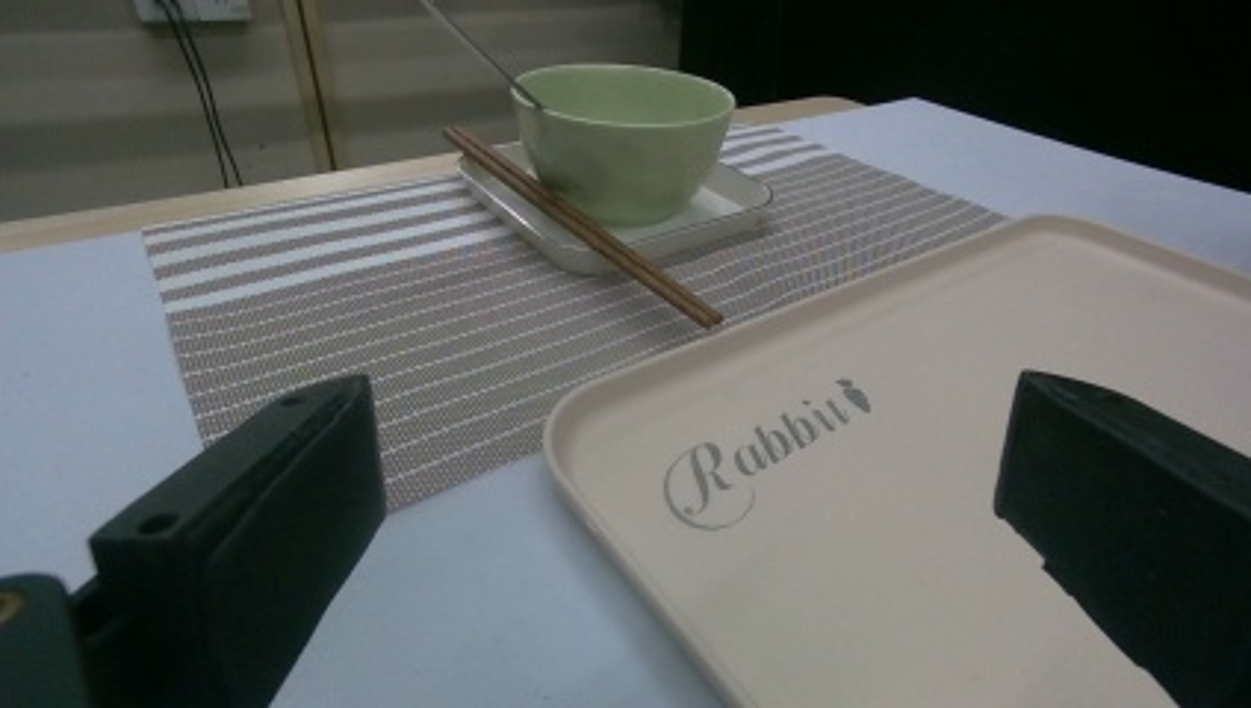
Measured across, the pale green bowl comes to 0.099 m.
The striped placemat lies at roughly 0.302 m from the camera.
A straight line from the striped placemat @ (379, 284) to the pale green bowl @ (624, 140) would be 0.134 m long.
